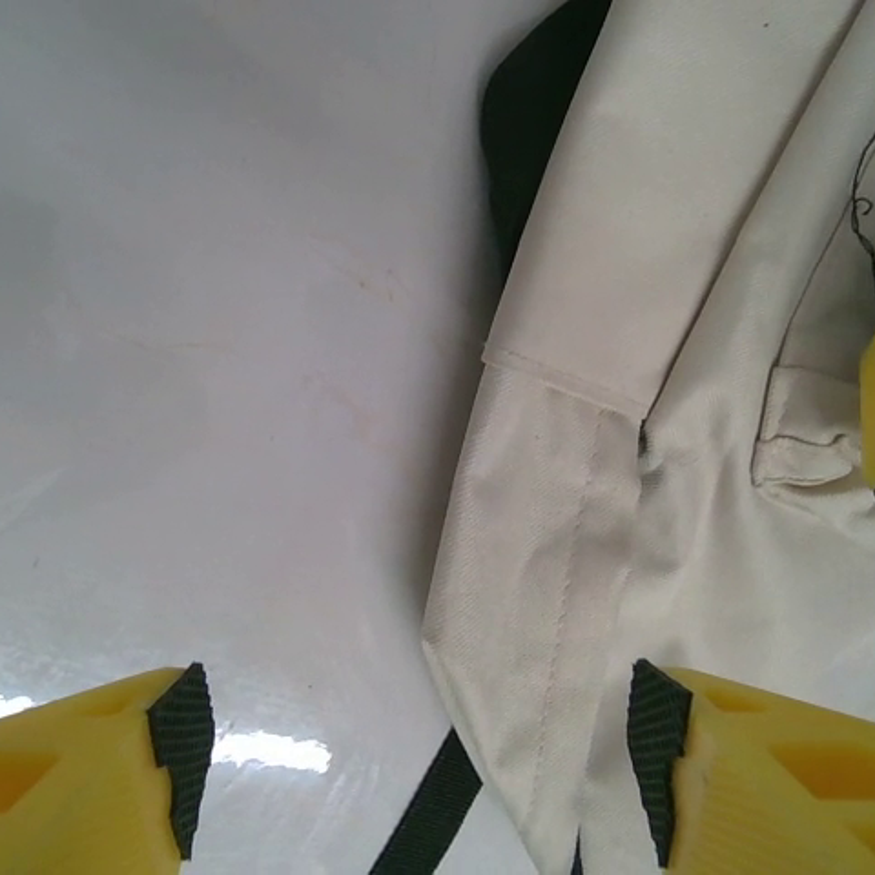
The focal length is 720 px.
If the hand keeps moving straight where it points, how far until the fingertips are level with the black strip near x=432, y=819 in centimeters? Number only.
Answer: 8.0
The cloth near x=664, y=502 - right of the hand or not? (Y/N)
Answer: Y
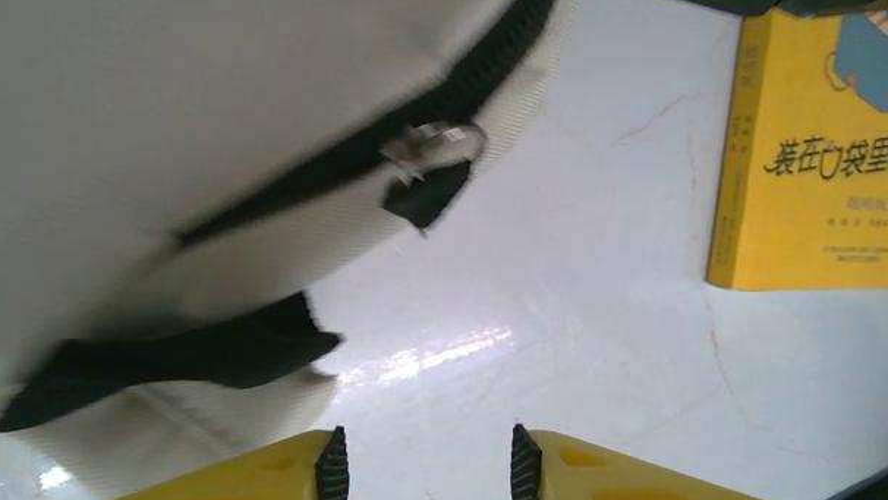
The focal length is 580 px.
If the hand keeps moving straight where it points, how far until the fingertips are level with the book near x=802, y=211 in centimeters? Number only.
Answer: 16.1
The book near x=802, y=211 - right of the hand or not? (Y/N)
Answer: Y
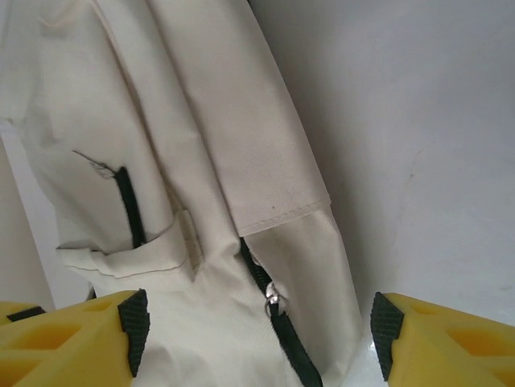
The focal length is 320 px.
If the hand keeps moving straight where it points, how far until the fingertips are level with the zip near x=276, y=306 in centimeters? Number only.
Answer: 4.8
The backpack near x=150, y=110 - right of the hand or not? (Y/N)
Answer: N
